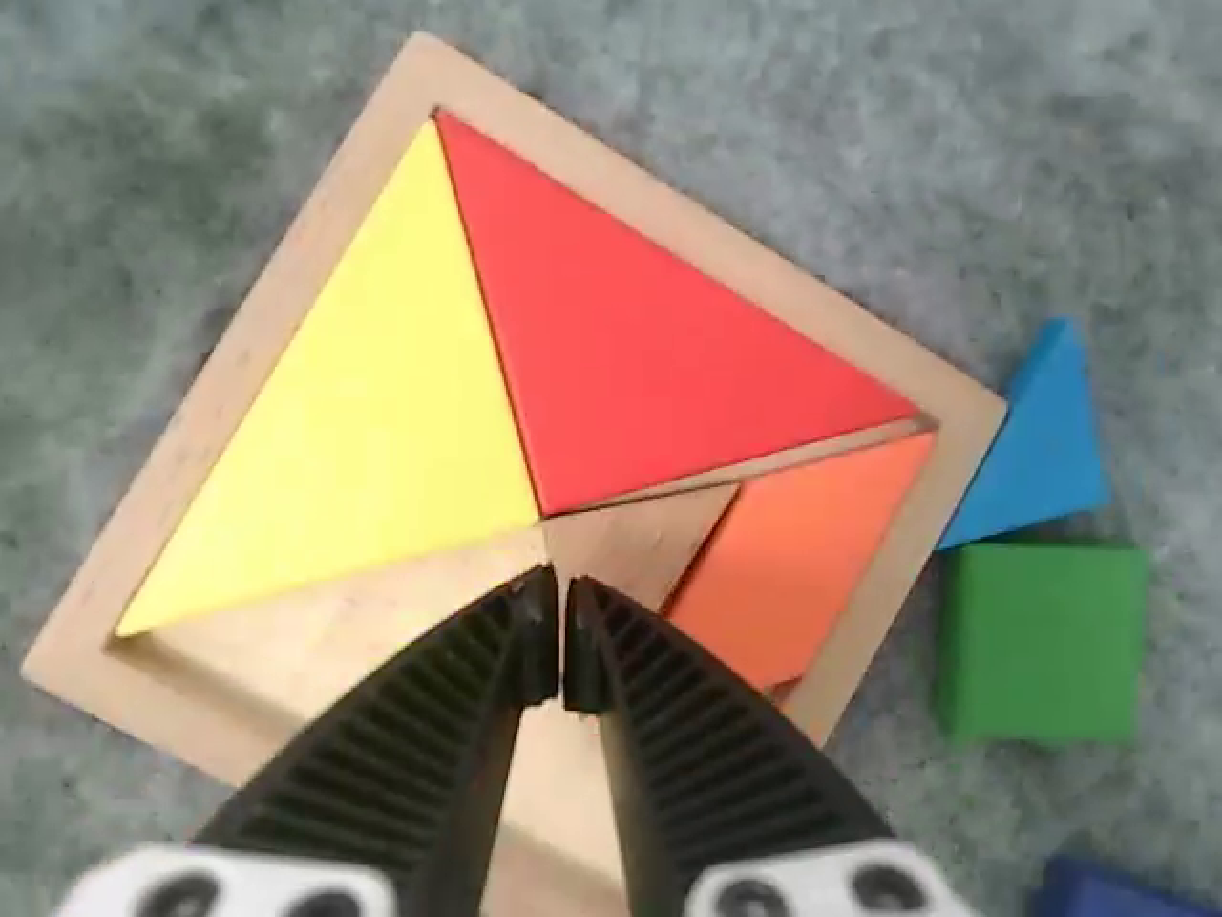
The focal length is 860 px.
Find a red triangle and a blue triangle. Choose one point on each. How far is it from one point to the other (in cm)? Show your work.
Red triangle: pixel (631, 344), depth ≈ 15.0 cm
Blue triangle: pixel (1041, 449), depth ≈ 16.0 cm
Difference across the image ≈ 7.8 cm
Depth difference = 16.0 - 15.0 = 1.0 cm
Total distance = √(difference across the image² + depth difference²) = √(7.8² + 1.0²) = 7.9 cm
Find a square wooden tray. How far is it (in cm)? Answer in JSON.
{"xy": [289, 274], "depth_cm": 14.4}
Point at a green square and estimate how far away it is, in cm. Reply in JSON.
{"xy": [1041, 640], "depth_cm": 16.0}
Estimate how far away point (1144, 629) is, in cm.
17.0
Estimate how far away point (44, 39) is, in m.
0.149
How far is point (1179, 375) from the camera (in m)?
0.169
